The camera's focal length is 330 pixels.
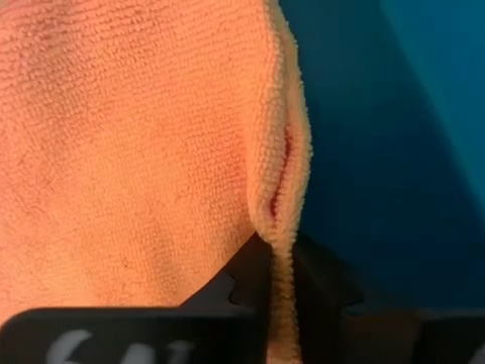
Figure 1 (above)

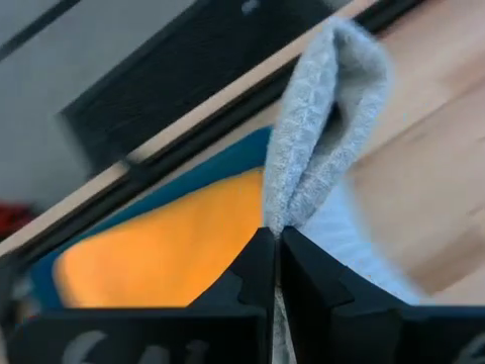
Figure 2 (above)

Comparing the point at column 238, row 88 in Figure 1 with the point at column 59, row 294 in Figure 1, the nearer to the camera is the point at column 238, row 88 in Figure 1.
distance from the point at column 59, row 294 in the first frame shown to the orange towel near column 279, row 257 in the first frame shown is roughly 84 millimeters
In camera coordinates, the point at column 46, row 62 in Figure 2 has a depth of 1507 millimeters.
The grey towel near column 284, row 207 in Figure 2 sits 109 millimeters from the camera.
